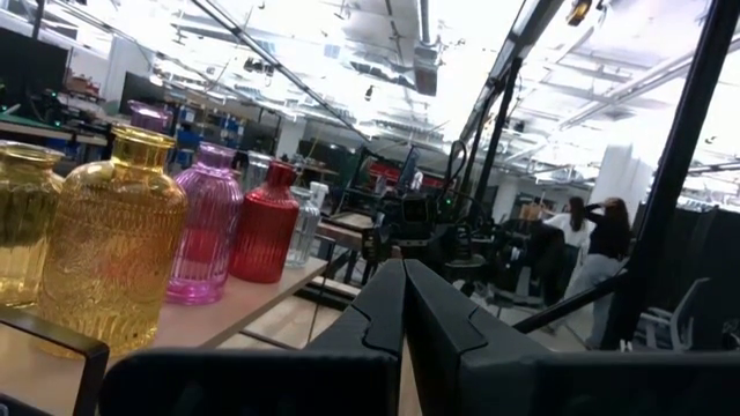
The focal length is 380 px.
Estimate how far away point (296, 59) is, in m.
4.642
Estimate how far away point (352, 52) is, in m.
4.572
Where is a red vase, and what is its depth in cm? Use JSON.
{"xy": [268, 206], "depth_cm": 38.1}
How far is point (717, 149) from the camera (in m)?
3.335
